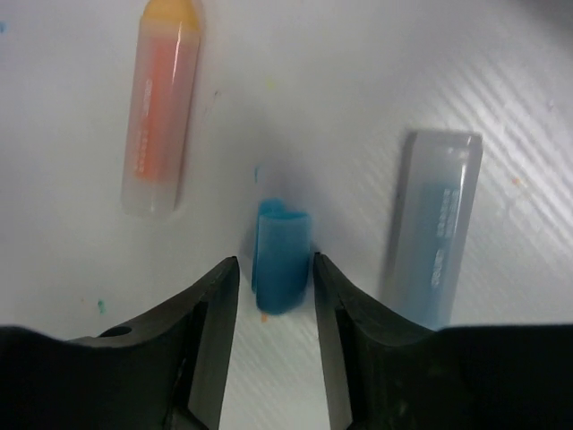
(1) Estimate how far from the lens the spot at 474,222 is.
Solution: 5.3 inches.
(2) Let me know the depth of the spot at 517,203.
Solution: 5.1 inches.
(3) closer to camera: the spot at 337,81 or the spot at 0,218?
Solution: The spot at 337,81.
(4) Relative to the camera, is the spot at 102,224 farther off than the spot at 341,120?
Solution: Yes.
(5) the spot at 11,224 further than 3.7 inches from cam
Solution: Yes.
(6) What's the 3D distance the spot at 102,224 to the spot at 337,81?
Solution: 4.9 inches.
